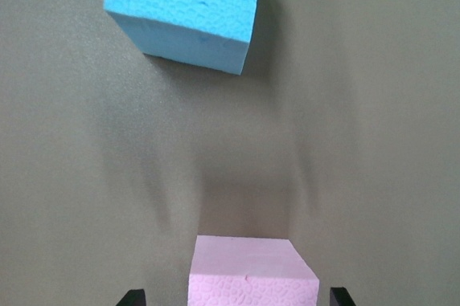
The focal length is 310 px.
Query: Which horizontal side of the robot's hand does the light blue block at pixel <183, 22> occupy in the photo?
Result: left
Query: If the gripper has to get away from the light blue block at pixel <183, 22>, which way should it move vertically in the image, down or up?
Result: down
